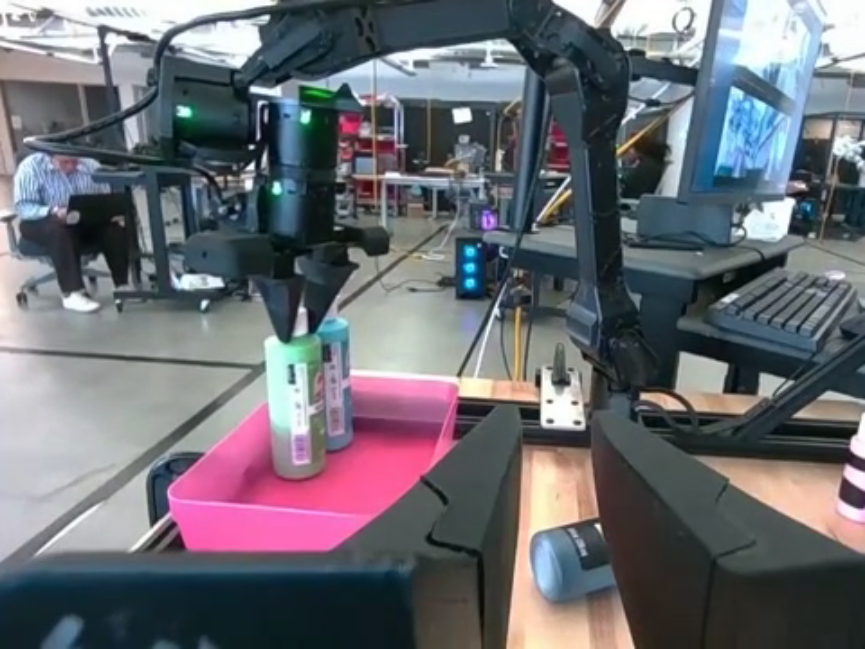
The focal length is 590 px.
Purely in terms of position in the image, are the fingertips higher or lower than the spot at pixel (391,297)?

Lower.

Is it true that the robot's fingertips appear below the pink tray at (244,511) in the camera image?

No.

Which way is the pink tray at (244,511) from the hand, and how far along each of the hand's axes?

Left 7.6 inches, down 8.0 inches, forward 9.6 inches.

